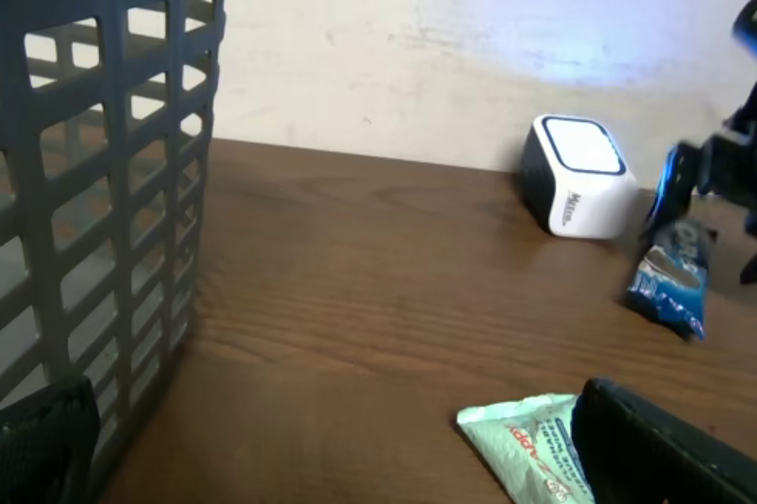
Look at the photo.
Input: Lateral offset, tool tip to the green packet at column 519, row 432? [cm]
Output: Approximately 10.3 cm right.
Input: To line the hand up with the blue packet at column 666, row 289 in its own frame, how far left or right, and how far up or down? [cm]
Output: You'd move 26.4 cm right and 14.4 cm down.
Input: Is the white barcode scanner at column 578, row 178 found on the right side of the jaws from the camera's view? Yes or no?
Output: Yes.
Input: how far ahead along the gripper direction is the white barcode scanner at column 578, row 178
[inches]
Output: Around 14.6 in forward.
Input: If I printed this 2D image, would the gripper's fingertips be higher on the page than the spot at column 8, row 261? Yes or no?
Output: No.
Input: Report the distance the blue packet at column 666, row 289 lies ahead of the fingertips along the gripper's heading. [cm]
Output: The blue packet at column 666, row 289 is 26.0 cm ahead.
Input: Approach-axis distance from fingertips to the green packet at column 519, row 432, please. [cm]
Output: Close to 12.3 cm.
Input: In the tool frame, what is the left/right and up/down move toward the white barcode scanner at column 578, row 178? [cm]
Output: Shift 23.2 cm right and 9.3 cm down.
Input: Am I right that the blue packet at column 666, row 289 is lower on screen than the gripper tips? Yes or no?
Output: No.
